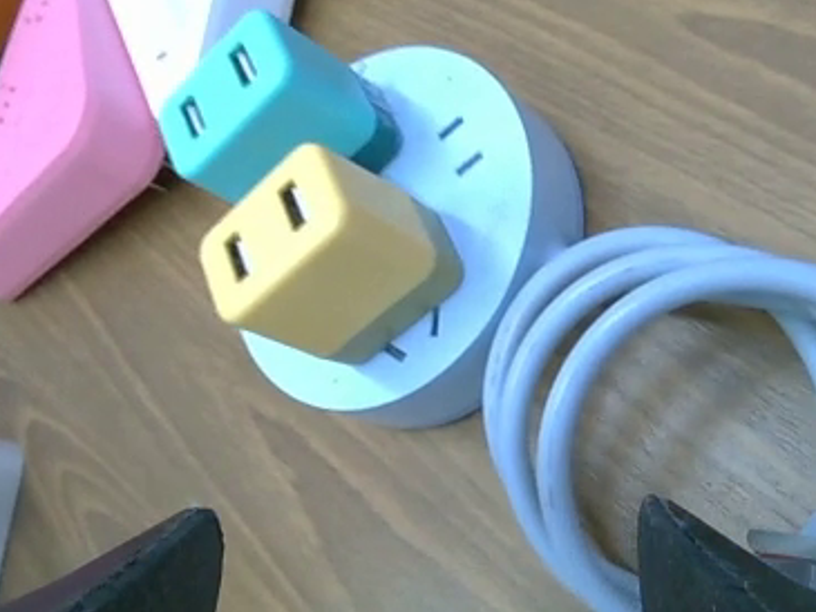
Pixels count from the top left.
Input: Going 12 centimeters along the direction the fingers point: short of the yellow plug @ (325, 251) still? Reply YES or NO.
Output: NO.
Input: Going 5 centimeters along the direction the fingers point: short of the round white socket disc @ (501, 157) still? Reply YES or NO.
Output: YES.
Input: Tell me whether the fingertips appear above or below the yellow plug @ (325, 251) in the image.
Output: Below.
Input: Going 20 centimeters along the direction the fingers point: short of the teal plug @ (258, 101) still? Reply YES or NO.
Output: NO.
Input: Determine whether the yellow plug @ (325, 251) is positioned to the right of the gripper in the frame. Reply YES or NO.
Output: NO.
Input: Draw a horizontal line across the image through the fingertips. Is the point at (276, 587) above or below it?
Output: Below.
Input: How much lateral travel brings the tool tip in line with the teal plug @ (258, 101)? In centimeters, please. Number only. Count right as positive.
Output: -3.9
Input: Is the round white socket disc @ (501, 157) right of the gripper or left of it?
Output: right
